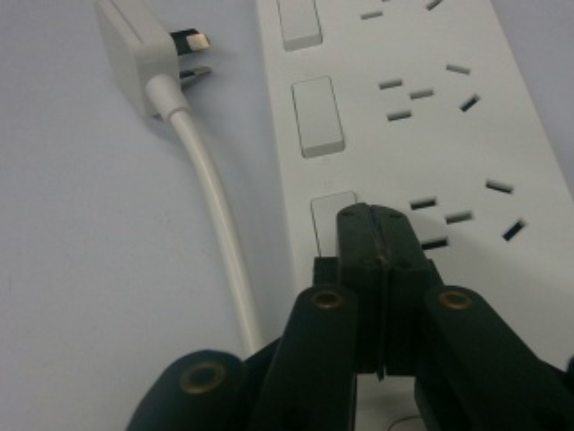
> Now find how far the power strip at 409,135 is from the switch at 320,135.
about 2.9 centimeters
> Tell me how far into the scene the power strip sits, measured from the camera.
about 12.4 centimeters
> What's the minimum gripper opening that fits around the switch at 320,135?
about 1.3 centimeters
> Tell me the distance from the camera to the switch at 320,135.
about 12.5 centimeters
